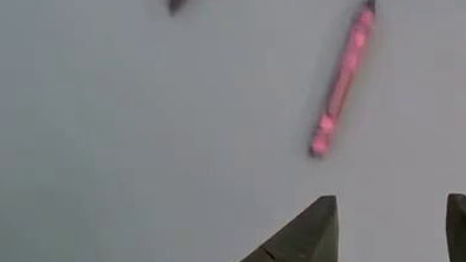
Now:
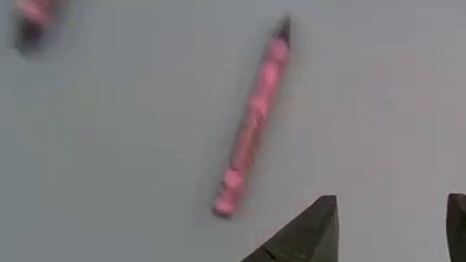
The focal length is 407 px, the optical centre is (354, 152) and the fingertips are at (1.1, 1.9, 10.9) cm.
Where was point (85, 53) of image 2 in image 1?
[218, 14]
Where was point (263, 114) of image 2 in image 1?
[353, 71]
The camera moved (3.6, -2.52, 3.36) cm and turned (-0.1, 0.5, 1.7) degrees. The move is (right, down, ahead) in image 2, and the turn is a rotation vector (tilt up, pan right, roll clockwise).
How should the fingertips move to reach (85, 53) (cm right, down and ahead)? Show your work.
Same point in image 1: (218, 14)
Lens distortion: small
Without the rotation = (218, 14) rotated by (0.1, -0.5, -1.7) degrees = (210, 17)
Shift in x = 210 − 85 = 125 px
Pixels from centre = 210 − 354 = -144 px
Depth = (focal length × move right − pixels from centre × move ahead) / shift = (407 × 3.6 − (-144) × 3.36) / 125 = (1465.2 − (-483.84)) / 125 = 1949.04 / 125 = 15.6 cm
Right of the camera = (x − centre x) × depth / focal length = (85 − 354) × 15.6 / 407 = -10.3 cm
Down from the camera = (y − centre y) × depth / focal length = (53 − 152) × 15.6 / 407 = -3.8 cm
From the fingertips = (right, down, depth) − fingertips = (-10.3, -3.8, 15.6) − (1.1, 1.9, 10.9) = (-11.4, -5.7, 4.7) cm
Is that point where the fingertips would close? no
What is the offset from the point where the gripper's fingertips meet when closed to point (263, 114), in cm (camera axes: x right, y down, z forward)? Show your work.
Same point in image 1: (353, 71)
Lens distortion: small
Without the rotation = (353, 71) rotated by (0.1, -0.5, -1.7) degrees = (347, 70)
Shift in x = 347 − 263 = 84 px
Pixels from centre = 347 − 354 = -7 px
Depth = (focal length × move right − pixels from centre × move ahead) / shift = (407 × 3.6 − (-7) × 3.36) / 84 = (1465.2 − (-23.52)) / 84 = 1488.72 / 84 = 17.7 cm
Right of the camera = (x − centre x) × depth / focal length = (263 − 354) × 17.7 / 407 = -4.0 cm
Down from the camera = (y − centre y) × depth / focal length = (114 − 152) × 17.7 / 407 = -1.7 cm
From the fingertips = (right, down, depth) − fingertips = (-4.0, -1.7, 17.7) − (1.1, 1.9, 10.9) = (-5.1, -3.6, 6.8) cm
Is that point where the fingertips would close? no
